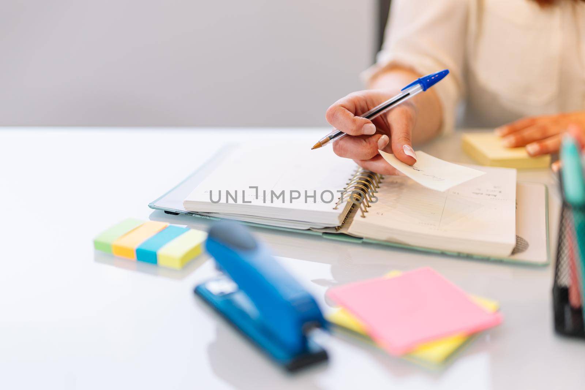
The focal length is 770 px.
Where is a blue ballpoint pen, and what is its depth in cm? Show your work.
Pixel: (390, 103)
Endpoints: (312, 148), (447, 69)
Size in pixels = √((447 - 312)² + (148 - 69)²) = 156 px
Actual size ≈ 14.0 cm
Depth = focal length · actual size / size in pixels = 770 · 14.0 / 156 = 69.1 cm
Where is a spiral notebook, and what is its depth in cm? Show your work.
Pixel: (366, 204)
Endpoints: (158, 198), (544, 224)
Size in pixels = √((544 - 158)² + (224 - 198)²) = 387 px
Actual size ≈ 32.0 cm
Depth = focal length · actual size / size in pixels = 770 · 32.0 / 387 = 63.7 cm
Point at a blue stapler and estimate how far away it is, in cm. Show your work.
Pixel: (261, 298)
Endpoints: (209, 231), (313, 362)
Size in pixels = √((313 - 209)² + (362 - 231)²) = 167 px
Actual size ≈ 10.4 cm
Depth = focal length · actual size / size in pixels = 770 · 10.4 / 167 = 48.0 cm
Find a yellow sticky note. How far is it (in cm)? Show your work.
Pixel: (425, 349)
Endpoints: (327, 318), (471, 336)
Size in pixels = √((471 - 327)² + (336 - 318)²) = 145 px
Actual size ≈ 9.1 cm
Depth = focal length · actual size / size in pixels = 770 · 9.1 / 145 = 48.3 cm
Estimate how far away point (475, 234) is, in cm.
58.5
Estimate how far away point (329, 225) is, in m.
0.612
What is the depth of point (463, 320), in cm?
49.1
